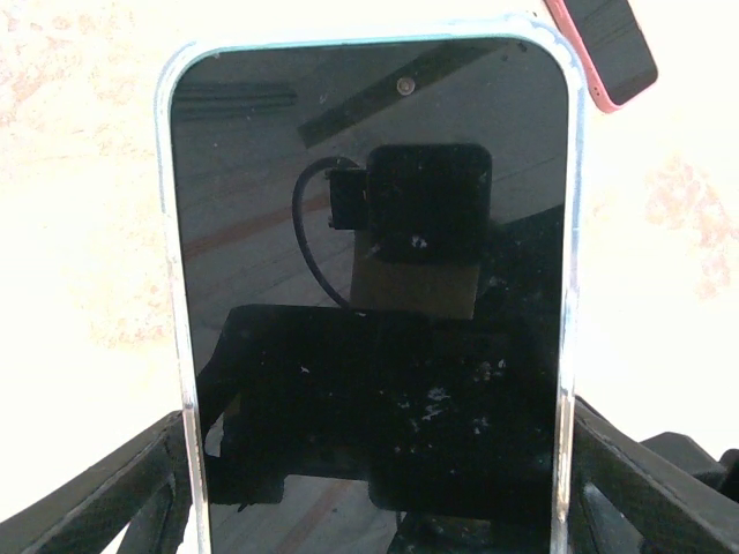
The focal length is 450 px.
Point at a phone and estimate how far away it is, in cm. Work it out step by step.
Pixel: (373, 195)
Edges: (183, 287), (571, 285)
Apparent span = sqrt((571 - 183)^2 + (287 - 285)^2) = 388 px
Actual span ≈ 7.0 cm
Depth = focal length * actual span / apparent span = 450 * 7.0 / 388 = 8.1 cm
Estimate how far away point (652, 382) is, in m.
0.34
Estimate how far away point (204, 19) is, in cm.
23.3
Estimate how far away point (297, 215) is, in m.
0.08
